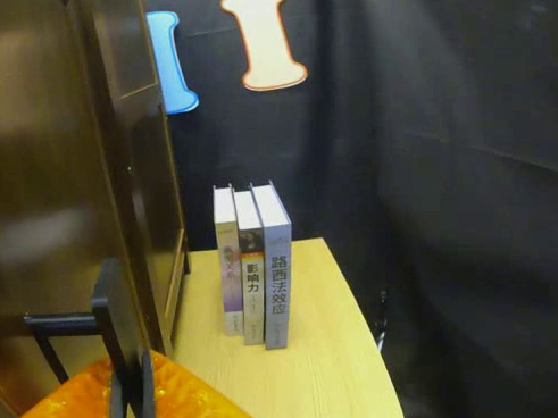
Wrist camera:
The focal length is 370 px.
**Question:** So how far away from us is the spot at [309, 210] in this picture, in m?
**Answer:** Roughly 1.038 metres from the viewpoint.

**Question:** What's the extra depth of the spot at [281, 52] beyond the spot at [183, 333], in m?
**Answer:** The spot at [281, 52] is 0.301 metres farther back.

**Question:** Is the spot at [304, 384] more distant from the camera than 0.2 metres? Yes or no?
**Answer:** Yes.

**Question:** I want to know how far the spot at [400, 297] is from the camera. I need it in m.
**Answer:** Roughly 0.890 metres from the viewpoint.

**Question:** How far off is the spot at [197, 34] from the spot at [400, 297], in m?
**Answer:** Close to 0.915 metres.

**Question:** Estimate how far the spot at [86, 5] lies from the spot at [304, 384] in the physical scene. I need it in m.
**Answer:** They're about 0.567 metres apart.

